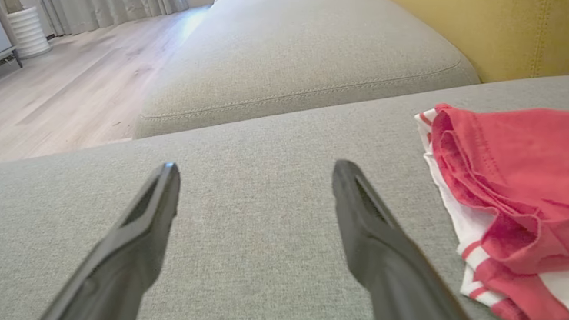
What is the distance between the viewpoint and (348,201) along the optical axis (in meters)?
0.096

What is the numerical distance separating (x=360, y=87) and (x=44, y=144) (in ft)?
4.361

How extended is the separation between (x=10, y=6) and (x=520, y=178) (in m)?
3.664

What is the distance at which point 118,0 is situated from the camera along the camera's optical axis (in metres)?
3.404

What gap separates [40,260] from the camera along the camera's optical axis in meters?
0.256

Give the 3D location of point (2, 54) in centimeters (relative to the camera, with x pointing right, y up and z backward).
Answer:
(-196.8, 73.8, -243.6)

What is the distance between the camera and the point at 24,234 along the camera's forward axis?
0.286m

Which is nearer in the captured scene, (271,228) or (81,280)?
(81,280)

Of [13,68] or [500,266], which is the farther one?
[13,68]

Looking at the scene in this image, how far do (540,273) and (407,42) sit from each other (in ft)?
1.664

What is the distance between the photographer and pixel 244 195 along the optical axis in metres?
0.286

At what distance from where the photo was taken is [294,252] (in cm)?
23.3

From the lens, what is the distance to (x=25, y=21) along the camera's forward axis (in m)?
2.740

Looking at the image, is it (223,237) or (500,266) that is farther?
(223,237)

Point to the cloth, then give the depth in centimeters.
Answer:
[507,185], 21.2 centimeters

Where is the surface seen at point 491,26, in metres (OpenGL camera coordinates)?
(0.301, 0.195, -0.568)

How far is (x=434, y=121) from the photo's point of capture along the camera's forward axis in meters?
0.256

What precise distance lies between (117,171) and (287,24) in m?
0.536
